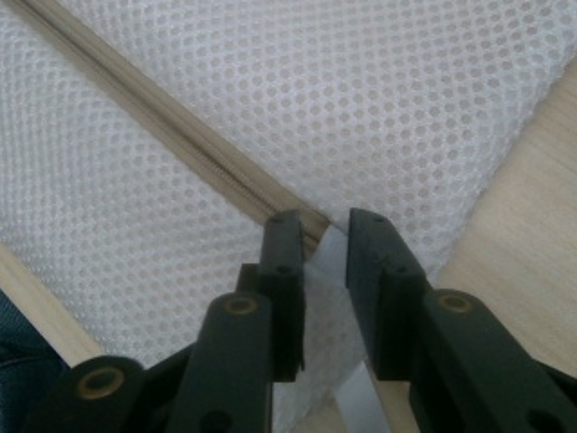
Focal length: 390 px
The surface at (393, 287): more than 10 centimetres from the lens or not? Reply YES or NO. NO
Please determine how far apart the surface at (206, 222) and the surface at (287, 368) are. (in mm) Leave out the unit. 45
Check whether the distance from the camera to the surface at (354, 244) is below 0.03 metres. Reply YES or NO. NO
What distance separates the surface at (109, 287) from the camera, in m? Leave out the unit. 0.116
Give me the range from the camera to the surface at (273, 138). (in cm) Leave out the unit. 10.1
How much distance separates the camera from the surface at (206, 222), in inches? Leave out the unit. 4.0
